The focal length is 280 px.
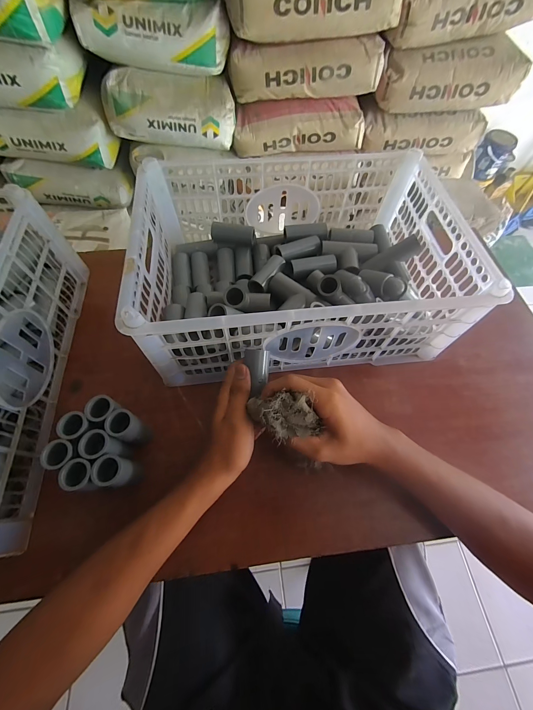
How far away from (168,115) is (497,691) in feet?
6.05

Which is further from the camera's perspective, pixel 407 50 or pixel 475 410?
pixel 407 50

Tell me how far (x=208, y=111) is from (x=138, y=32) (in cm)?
20.2

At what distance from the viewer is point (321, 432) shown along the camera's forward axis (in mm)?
280

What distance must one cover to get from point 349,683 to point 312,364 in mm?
375

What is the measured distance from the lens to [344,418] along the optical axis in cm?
27.1

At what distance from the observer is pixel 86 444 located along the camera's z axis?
0.927 ft

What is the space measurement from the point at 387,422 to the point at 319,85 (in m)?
0.92

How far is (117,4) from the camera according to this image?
2.057 feet

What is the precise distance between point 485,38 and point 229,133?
2.493 feet

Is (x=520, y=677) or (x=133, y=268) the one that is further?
(x=520, y=677)

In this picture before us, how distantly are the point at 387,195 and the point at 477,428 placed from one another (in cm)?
38.1

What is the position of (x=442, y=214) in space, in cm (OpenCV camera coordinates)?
(23.4, -18.7, 36.8)

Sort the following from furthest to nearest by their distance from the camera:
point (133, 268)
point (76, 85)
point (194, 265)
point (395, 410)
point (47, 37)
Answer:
point (76, 85)
point (47, 37)
point (194, 265)
point (395, 410)
point (133, 268)

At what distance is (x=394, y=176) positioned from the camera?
43.0 cm

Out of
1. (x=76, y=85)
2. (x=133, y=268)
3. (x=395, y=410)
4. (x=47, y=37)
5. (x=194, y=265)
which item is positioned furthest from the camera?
(x=76, y=85)

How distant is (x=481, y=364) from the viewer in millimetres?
417

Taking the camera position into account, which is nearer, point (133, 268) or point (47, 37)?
point (133, 268)

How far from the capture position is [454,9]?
2.293 feet

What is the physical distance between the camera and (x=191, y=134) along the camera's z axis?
79.5 centimetres

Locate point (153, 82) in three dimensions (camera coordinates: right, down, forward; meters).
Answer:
(-0.296, -0.713, 0.725)

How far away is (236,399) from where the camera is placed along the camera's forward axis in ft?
0.95

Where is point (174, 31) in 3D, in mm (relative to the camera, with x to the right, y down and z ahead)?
(-221, -774, 664)
